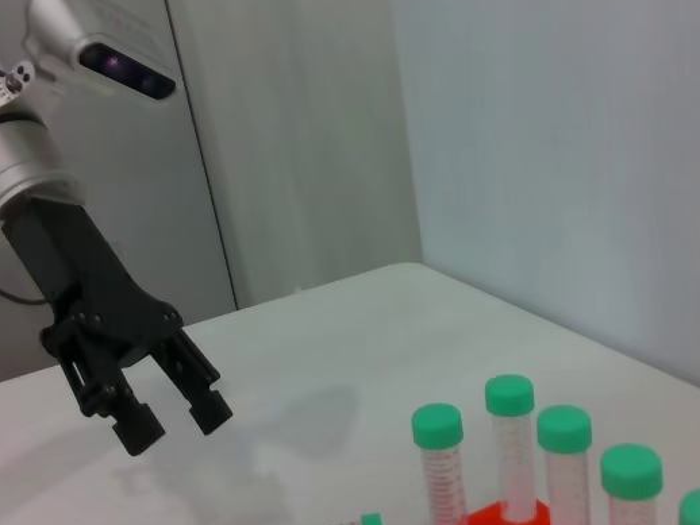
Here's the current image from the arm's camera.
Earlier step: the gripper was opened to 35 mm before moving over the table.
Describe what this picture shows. A robot arm with a black two-fingered gripper hangs over a white table, with several clear tubes with green caps standing at the lower right.
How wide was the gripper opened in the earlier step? 35 mm
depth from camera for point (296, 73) about 137.3 cm
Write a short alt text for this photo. A robot arm above a white table with green-capped tubes.
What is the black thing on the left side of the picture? A robot gripper
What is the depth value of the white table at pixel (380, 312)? about 82.9 cm
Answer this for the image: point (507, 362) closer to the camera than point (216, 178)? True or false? true
